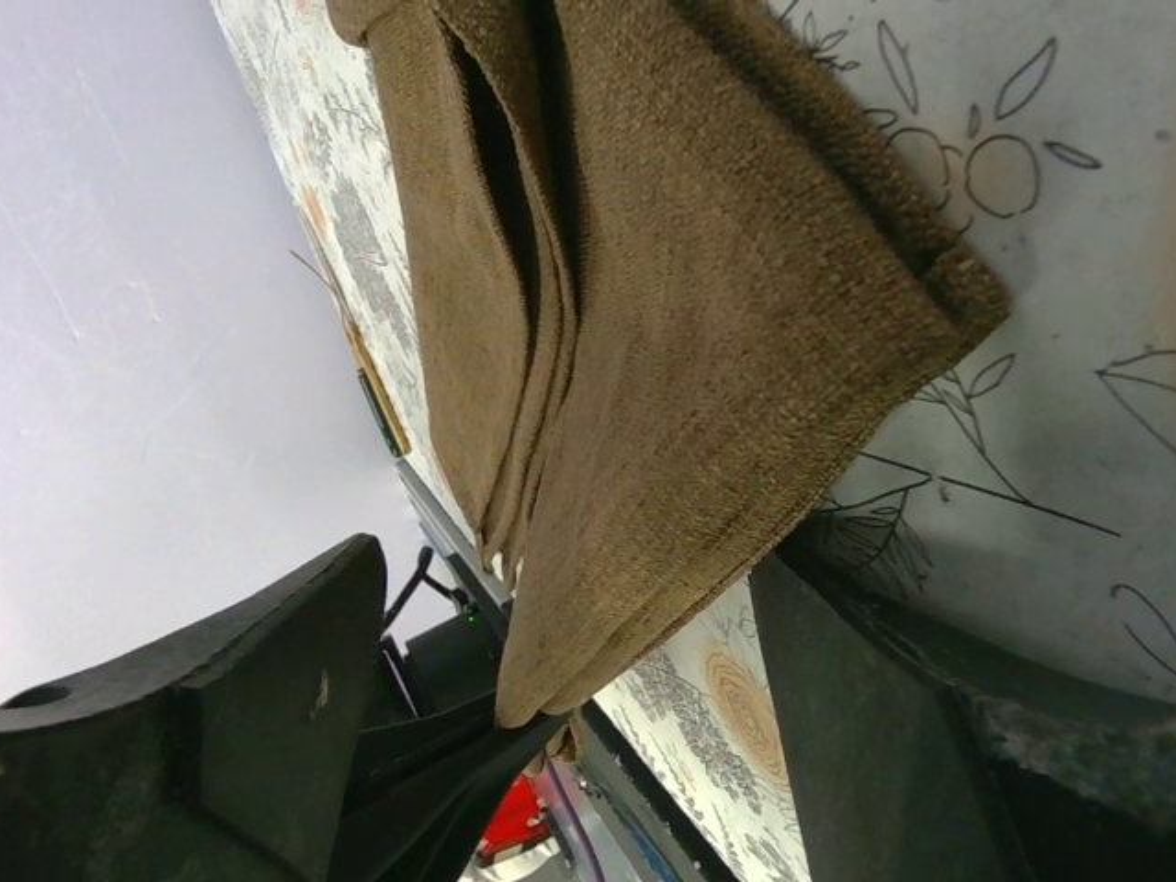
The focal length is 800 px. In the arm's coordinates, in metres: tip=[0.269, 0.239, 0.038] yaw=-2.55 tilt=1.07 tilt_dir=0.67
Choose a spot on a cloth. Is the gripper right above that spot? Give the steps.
Cloth: pixel (702, 289)
Where the gripper would land: (589, 537)
Error right in the image: about 0.003 m
Error up in the image: about 0.058 m
Image right, in the arm's axes = (cos(yaw), sin(yaw)) = (cos(-2.55), sin(-2.55)) = (-0.830, -0.558)
Image up, in the arm's axes = (-sin(yaw), cos(yaw)) = (0.558, -0.830)
Move = error right * image right + error up * image up = 0.003 * (-0.830, -0.558) + 0.058 * (0.558, -0.830) = (0.030, -0.050) m
New position = tip + move = (0.269, 0.239) + (0.030, -0.050) = (0.299, 0.189) m
Length of the move = sqrt(0.030^2 + (-0.050)^2) = 0.058 m
Lined up (within 0.02 m)? 0.058 >= 0.02, so no
